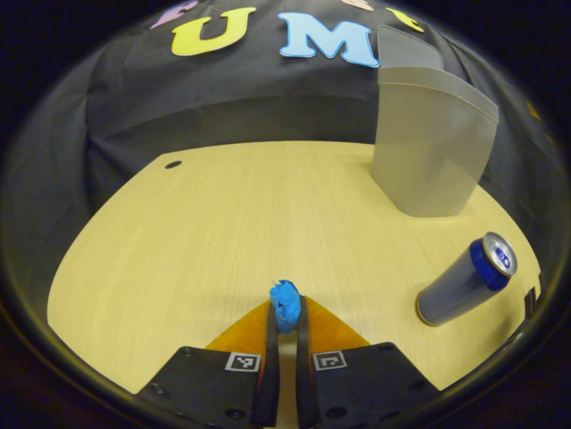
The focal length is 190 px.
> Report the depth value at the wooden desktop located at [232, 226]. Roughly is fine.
Approximately 0.29 metres
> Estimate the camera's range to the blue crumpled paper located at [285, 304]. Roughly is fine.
Approximately 0.11 metres
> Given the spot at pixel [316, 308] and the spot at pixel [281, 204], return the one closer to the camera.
The spot at pixel [316, 308]
